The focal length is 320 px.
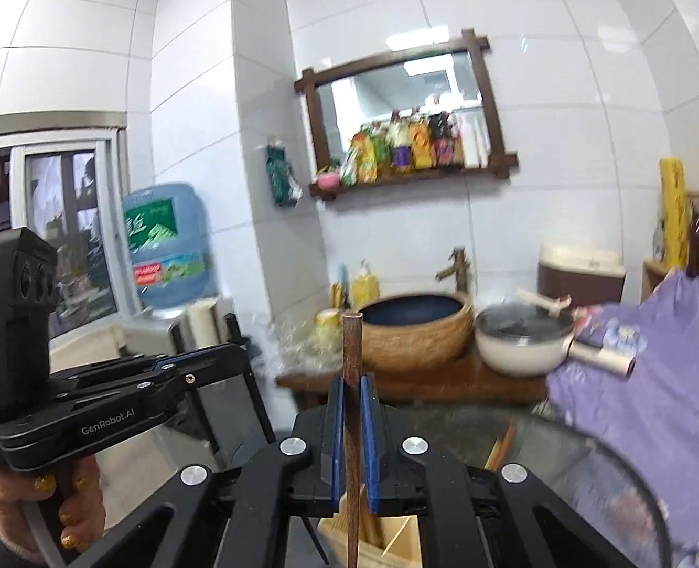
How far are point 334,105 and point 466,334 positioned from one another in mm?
1002

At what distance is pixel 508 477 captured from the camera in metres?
0.061

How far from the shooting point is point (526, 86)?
861 millimetres

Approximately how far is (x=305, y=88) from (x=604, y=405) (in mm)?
1451

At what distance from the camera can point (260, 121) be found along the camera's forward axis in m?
0.976

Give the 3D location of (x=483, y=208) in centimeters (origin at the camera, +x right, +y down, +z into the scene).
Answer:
(47.1, -26.9, 104.7)

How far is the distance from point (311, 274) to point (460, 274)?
1.801 ft

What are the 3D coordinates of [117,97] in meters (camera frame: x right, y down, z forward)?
(-0.922, -0.758, 0.874)

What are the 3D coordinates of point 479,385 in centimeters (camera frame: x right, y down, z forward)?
(32.6, 25.0, 73.3)

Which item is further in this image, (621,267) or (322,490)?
(621,267)

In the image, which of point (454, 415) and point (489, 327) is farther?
point (489, 327)

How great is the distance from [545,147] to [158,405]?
1.216 metres

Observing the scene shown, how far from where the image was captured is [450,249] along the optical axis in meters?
1.129

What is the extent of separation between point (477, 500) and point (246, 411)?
1.156m

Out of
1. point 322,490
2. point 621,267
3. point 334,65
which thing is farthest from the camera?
point 334,65

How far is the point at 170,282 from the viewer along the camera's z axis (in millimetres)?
877

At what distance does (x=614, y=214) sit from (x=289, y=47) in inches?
57.44

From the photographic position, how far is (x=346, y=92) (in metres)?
1.137

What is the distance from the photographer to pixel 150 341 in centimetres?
84.4

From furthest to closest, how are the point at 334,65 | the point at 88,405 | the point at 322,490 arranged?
the point at 334,65 > the point at 88,405 > the point at 322,490

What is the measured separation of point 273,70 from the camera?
3.379 feet

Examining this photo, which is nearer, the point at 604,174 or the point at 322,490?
the point at 322,490

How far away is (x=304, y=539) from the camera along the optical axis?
1.237 feet
